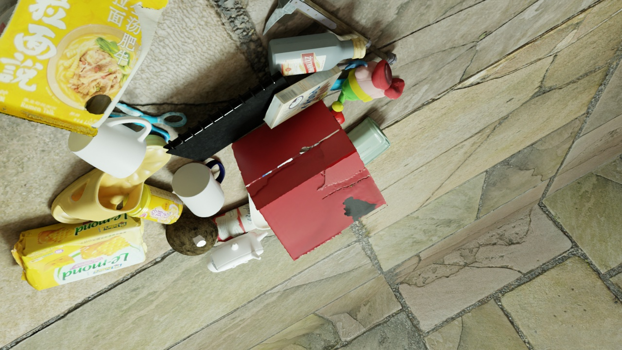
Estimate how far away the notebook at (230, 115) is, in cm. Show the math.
Opposite edges: (177, 156), (289, 84)
Real size across the line of sight ~ 23.8 cm
Apparent size = sqrt((289 - 177)**2 + (156 - 84)**2) = 133 px
Focal length ~ 450 px
Distance = focal length * real size / apparent size = 450 * 23.8 / 133 = 80.5 cm
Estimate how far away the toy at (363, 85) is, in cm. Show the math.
Opposite edges: (332, 103), (404, 87)
Real size across the line of sight ~ 14.3 cm
Apparent size = sqrt((404 - 332)**2 + (103 - 87)**2) = 74 px
Distance = focal length * real size / apparent size = 450 * 14.3 / 74 = 87.0 cm
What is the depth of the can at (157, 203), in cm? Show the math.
Opposite edges: (126, 213), (182, 203)
Real size across the line of sight ~ 11.4 cm
Apparent size = sqrt((182 - 126)**2 + (213 - 203)**2) = 57 px
Distance = focal length * real size / apparent size = 450 * 11.4 / 57 = 90.0 cm
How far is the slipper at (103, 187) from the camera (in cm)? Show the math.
Opposite edges: (59, 221), (170, 154)
Real size across the line of sight ~ 23.5 cm
Apparent size = sqrt((170 - 59)**2 + (221 - 154)**2) = 130 px
Distance = focal length * real size / apparent size = 450 * 23.5 / 130 = 81.3 cm
